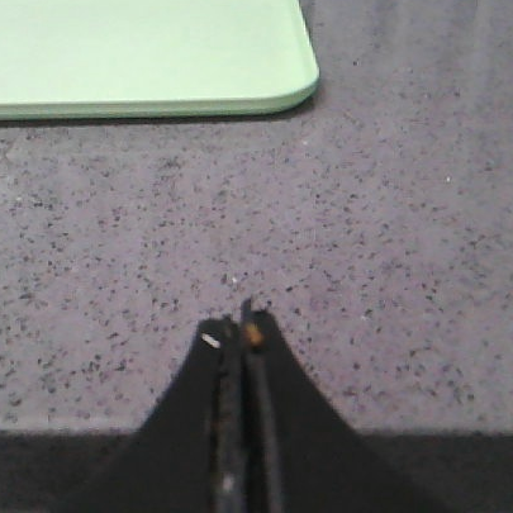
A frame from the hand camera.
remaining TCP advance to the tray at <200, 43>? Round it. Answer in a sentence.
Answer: The remaining forward travel before the fingers are even with the tray at <200, 43> is 34 cm.
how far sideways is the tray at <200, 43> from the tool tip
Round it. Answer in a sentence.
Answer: The lateral move that lines the hand up with the tray at <200, 43> is 2 cm to the left.
